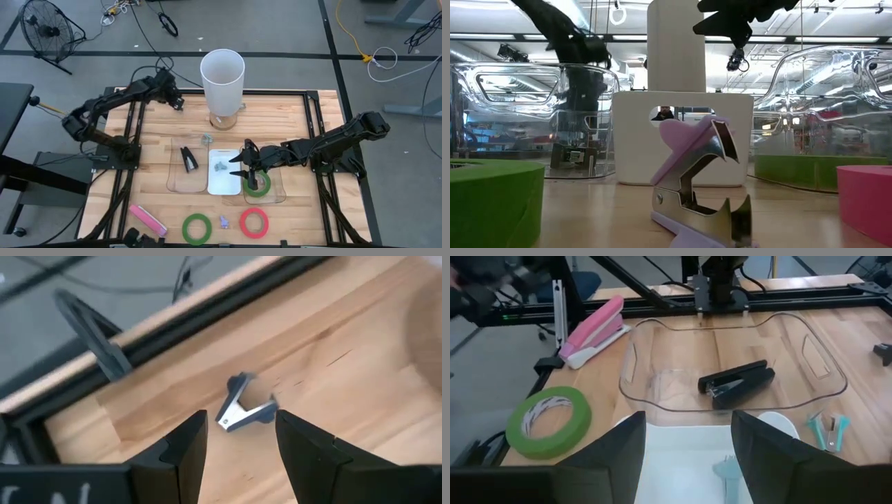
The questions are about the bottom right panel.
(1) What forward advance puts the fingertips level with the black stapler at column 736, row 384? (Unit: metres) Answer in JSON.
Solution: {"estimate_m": 0.230}
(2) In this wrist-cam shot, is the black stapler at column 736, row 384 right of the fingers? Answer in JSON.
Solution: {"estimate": true}
